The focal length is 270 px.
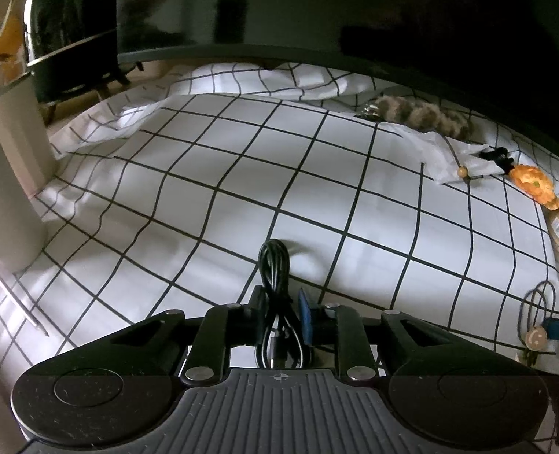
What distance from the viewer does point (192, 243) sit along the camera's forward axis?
19.0cm

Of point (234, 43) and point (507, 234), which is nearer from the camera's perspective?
point (507, 234)

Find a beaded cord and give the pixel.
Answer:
[459, 162]

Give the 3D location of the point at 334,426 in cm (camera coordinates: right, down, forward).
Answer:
(1.1, 3.9, 4.2)

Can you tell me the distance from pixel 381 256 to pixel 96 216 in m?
0.24

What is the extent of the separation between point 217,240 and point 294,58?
0.874ft

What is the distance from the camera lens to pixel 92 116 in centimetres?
32.7

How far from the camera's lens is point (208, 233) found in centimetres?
19.4

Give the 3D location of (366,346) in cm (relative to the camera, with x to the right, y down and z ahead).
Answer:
(2.5, 3.5, 7.1)

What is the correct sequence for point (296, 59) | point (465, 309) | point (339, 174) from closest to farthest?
point (465, 309) → point (339, 174) → point (296, 59)

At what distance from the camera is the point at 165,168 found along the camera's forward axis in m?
0.23

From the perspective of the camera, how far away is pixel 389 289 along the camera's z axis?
6.45 inches

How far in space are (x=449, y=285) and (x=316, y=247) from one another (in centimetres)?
10.1

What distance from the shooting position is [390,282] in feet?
0.55

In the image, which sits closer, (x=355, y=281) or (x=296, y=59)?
(x=355, y=281)

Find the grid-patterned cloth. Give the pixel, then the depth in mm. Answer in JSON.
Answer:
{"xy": [213, 191], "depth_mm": 212}

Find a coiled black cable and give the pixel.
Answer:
(275, 272)

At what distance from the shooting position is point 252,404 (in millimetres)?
49

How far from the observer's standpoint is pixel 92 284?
0.17 m

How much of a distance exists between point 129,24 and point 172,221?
1.106ft
